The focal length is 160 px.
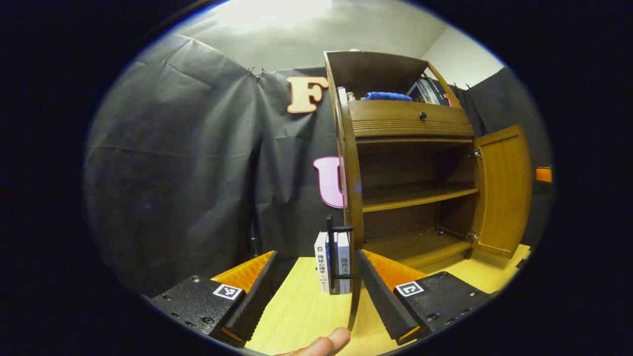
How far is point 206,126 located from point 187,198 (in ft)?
0.988

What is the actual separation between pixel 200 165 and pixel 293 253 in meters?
0.664

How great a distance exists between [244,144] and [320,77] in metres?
0.656

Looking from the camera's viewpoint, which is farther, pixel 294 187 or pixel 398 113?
pixel 294 187

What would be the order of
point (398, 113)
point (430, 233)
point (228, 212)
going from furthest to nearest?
point (430, 233) > point (228, 212) > point (398, 113)

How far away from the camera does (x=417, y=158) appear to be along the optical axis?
0.678m

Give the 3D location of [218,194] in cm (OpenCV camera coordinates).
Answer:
(-33.5, 5.4, 47.1)

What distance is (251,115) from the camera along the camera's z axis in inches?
25.12

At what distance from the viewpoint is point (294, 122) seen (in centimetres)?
77.5

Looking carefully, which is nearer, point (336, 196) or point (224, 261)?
point (224, 261)

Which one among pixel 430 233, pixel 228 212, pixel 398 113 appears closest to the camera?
pixel 398 113

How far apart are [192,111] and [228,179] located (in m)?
0.337

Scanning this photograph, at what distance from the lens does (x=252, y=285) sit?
80mm

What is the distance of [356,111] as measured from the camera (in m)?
0.415

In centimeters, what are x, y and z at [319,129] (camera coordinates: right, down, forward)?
(1.8, -30.1, 79.2)

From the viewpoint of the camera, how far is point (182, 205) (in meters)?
0.353

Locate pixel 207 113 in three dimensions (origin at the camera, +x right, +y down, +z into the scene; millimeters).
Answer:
(-419, -295, 457)

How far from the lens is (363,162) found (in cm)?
72.0

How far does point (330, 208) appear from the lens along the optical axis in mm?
789

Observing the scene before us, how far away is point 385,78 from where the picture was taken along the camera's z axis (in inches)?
24.82

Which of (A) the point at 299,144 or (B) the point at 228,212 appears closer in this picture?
(B) the point at 228,212

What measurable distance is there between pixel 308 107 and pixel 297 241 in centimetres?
82.3

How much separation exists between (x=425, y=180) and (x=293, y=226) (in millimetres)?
737
